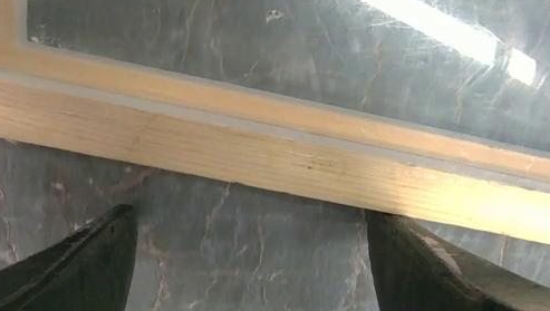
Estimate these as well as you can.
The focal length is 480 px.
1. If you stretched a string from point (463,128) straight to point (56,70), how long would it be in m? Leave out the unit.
0.116
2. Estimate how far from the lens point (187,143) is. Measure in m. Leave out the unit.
0.135
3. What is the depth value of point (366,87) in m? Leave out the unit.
0.136
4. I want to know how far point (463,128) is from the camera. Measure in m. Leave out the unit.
0.142
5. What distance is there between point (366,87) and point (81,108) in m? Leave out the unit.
0.079
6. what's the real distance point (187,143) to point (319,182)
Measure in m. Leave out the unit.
0.039
